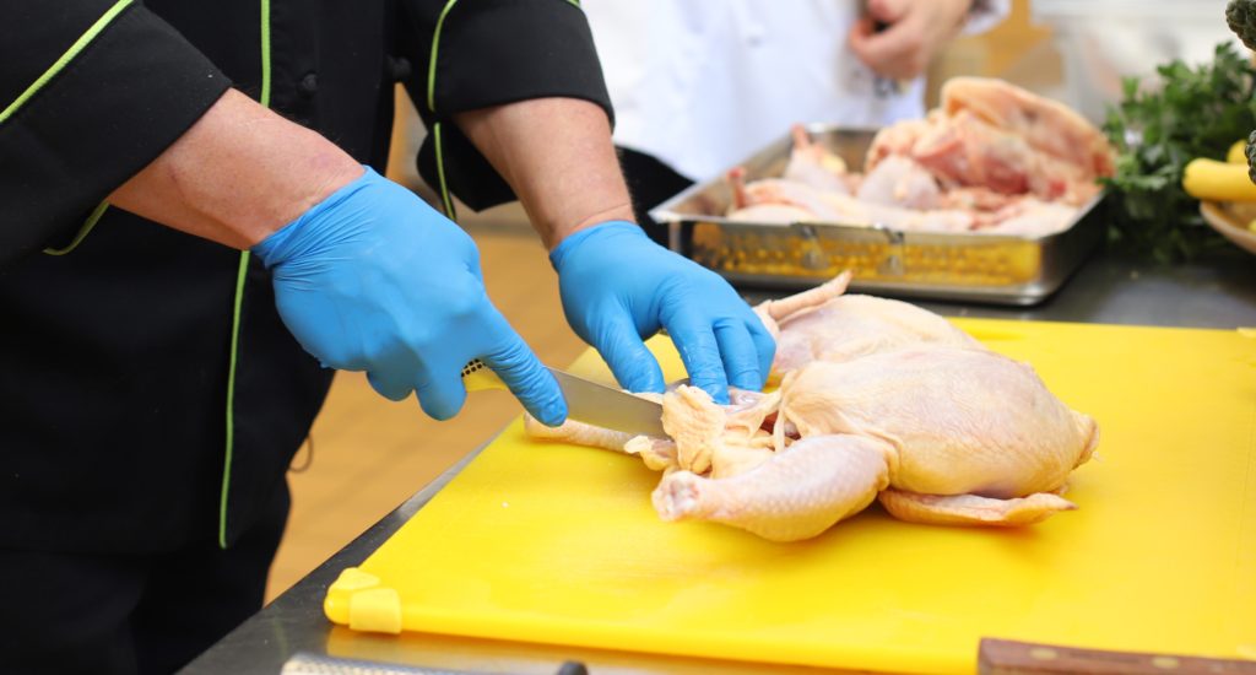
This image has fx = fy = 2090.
- how big is the chicken leg at pixel 784,489 lengthwise
Give it in m.
- about 0.13 m
- How wide is the blue latex glove at pixel 399,301 from the gripper's point of view (m)?
- about 0.11 m
- length the stainless steel tray please
Give it in m.
- about 0.34 m
